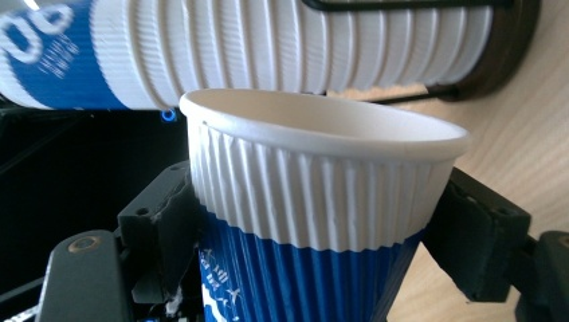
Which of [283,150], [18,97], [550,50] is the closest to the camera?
[283,150]

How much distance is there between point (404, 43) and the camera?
174 millimetres

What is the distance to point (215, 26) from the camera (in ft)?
0.528

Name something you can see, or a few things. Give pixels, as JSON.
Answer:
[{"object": "white band", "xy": [316, 201]}]

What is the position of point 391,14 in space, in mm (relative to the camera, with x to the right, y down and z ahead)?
(61, -84, 166)

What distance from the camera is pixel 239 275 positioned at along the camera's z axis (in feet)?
0.225

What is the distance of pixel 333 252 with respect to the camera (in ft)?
0.201

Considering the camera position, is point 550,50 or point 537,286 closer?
point 537,286

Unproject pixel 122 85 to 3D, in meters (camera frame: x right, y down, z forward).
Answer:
(-0.097, -0.046, 0.175)

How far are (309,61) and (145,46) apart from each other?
0.093 m

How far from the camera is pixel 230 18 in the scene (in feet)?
0.531

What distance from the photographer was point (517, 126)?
0.177 metres

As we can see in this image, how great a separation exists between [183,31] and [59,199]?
181.6cm

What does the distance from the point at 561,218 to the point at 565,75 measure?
75 mm

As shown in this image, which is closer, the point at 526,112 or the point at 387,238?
the point at 387,238

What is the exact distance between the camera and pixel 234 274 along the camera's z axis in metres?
0.070

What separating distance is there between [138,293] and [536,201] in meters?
0.209

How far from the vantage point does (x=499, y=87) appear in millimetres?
187
